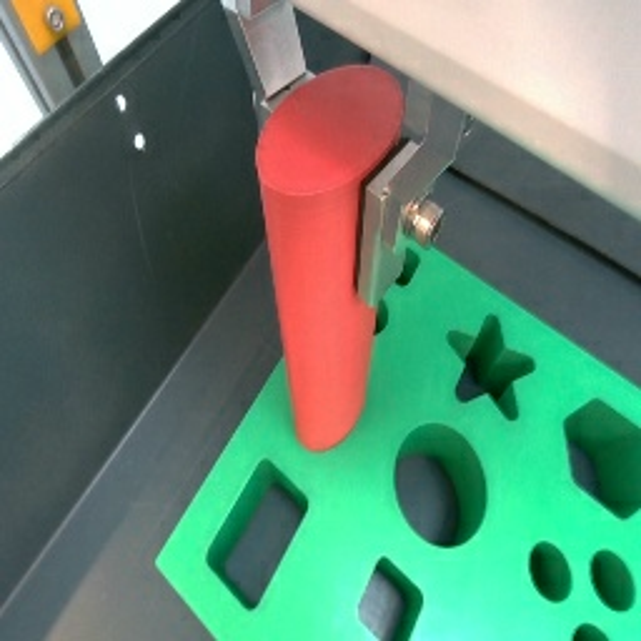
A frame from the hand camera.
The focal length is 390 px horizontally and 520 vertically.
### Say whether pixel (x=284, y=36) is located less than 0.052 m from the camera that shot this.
no

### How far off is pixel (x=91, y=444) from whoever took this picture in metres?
Depth: 0.267 m.

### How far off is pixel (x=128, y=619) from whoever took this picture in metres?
I'd estimate 0.243 m.

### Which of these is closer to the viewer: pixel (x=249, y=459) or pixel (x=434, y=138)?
pixel (x=434, y=138)

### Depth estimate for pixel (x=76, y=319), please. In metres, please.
Depth: 0.239 m.

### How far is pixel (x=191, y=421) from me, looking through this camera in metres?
Roughly 0.292 m.

